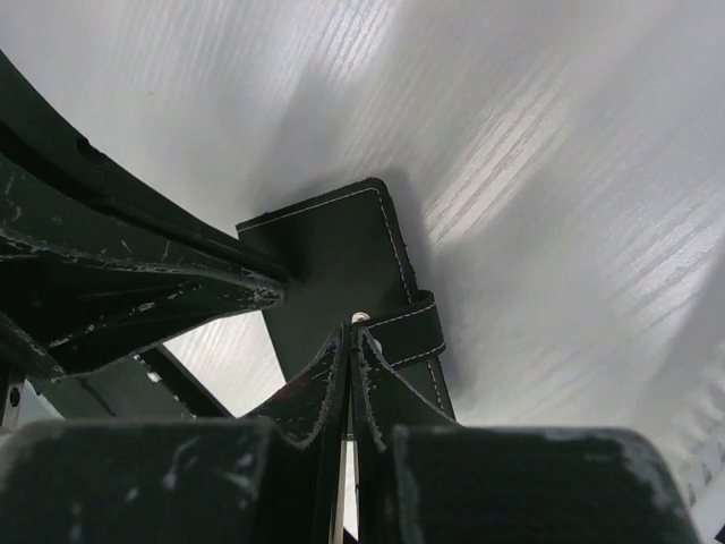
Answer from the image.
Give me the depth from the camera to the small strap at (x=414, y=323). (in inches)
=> It's 6.4 in away.
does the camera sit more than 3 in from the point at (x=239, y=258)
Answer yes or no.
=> yes
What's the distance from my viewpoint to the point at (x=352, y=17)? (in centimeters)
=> It's about 15.8 cm away.
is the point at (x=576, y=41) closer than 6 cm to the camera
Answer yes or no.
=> no
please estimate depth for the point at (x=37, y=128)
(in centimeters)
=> Looks like 10.8 cm.
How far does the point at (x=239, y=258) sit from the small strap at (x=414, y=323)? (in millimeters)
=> Best guess: 66 mm.
